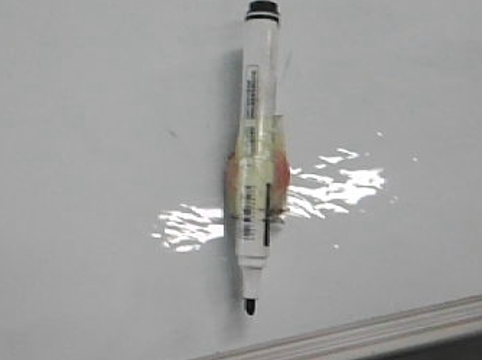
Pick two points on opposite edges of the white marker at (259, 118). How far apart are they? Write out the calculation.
Actual span ~ 12.5 cm
Endpoints: (259, 0), (259, 288)
Span in the image = 288 - 0 = 288 px
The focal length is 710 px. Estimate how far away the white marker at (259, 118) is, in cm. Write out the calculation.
Distance from the camera = focal length * actual span / span in the image = 710 * 12.5 / 288 = 30.8 cm
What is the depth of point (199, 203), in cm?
32.8
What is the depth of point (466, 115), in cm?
34.7
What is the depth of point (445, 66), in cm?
34.6
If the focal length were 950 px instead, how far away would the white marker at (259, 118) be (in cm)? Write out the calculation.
Distance from the camera = focal length * actual span / span in the image = 950 * 12.5 / 288 = 41.2 cm
